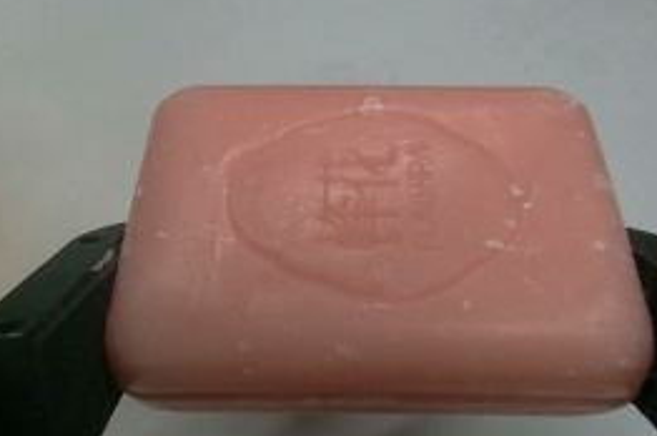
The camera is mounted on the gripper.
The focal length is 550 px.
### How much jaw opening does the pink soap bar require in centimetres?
4.9 centimeters

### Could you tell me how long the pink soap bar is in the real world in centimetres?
7.1 centimeters

